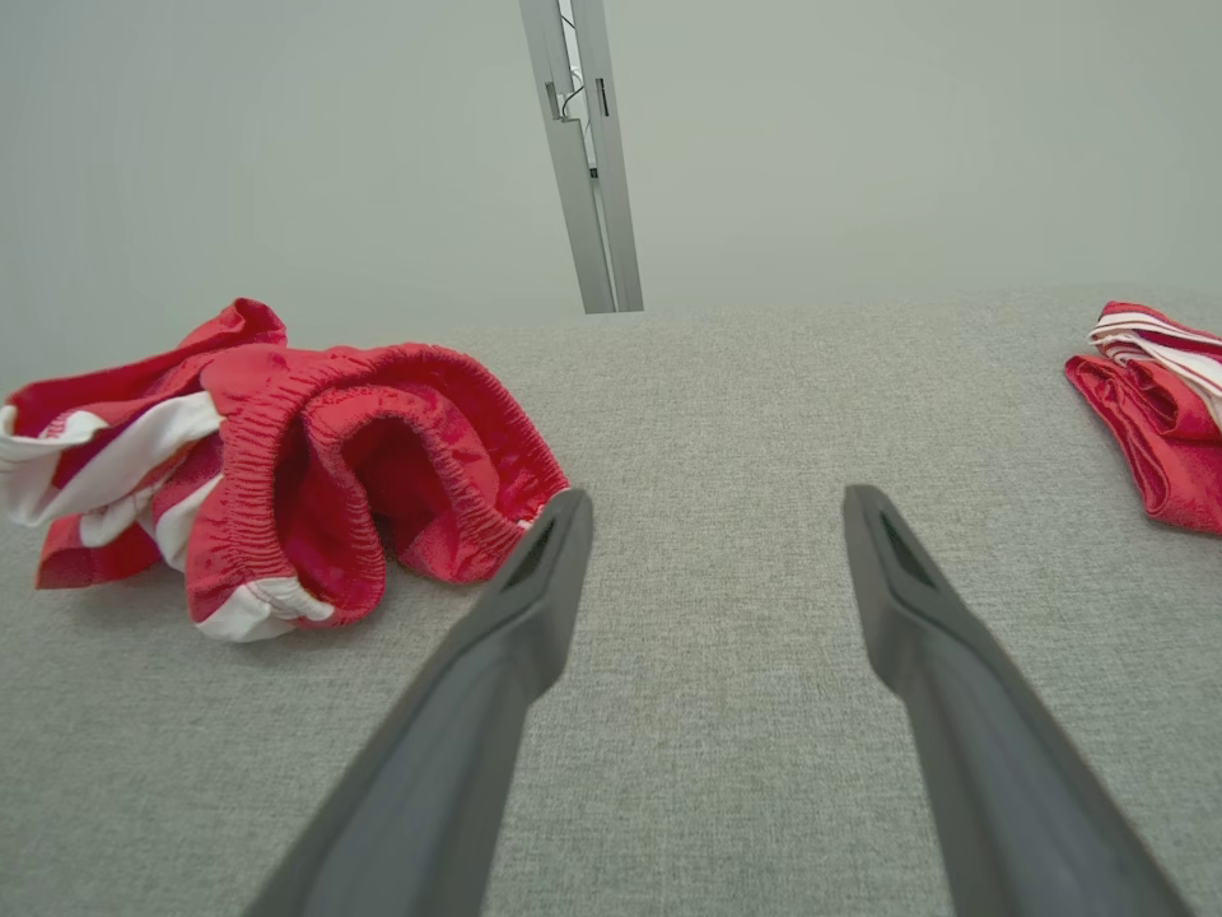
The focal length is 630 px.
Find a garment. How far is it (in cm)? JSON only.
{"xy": [273, 460], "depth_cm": 19.1}
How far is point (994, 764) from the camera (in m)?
0.064
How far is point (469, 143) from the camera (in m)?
0.685
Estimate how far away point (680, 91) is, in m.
0.643
